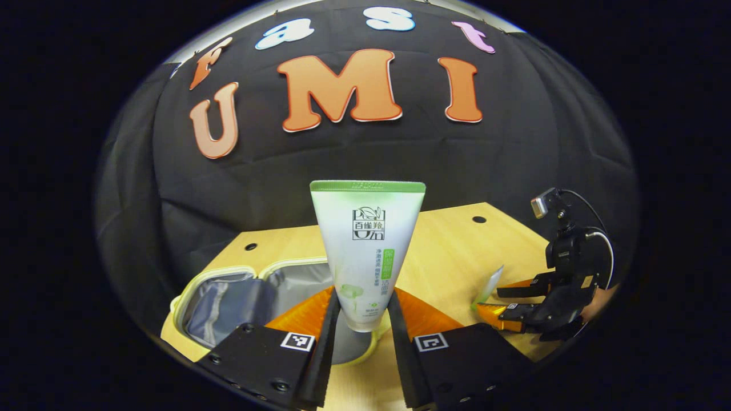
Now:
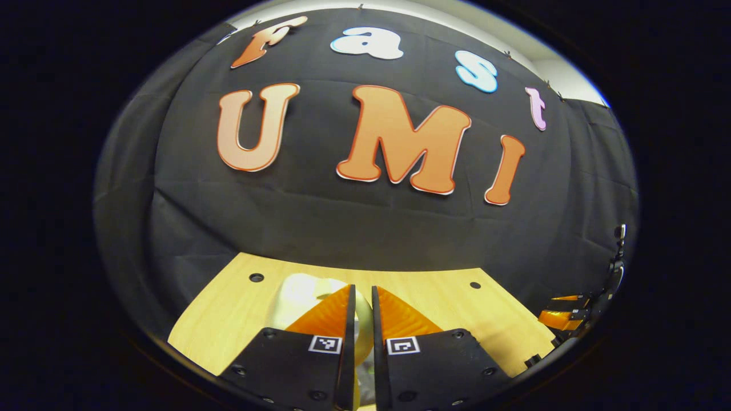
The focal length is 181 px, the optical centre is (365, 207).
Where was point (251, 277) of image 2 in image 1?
[246, 248]
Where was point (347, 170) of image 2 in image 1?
[292, 125]
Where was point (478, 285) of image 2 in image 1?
[483, 219]
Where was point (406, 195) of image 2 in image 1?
[355, 130]
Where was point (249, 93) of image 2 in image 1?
[207, 101]
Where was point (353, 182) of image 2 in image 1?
[301, 133]
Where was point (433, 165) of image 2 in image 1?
[368, 97]
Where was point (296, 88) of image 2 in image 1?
[235, 84]
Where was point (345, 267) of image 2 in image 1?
hidden
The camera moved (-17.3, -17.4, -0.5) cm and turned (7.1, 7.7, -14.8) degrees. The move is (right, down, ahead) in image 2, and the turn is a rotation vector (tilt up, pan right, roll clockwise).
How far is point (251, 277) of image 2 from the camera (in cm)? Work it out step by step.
Match in image 1: (246, 248)
Lens distortion: too large to triangulate
Depth by eye ≈ 50.8 cm
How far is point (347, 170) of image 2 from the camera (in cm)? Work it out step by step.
Match in image 1: (292, 125)
Lens distortion: too large to triangulate
Depth by eye ≈ 50.8 cm
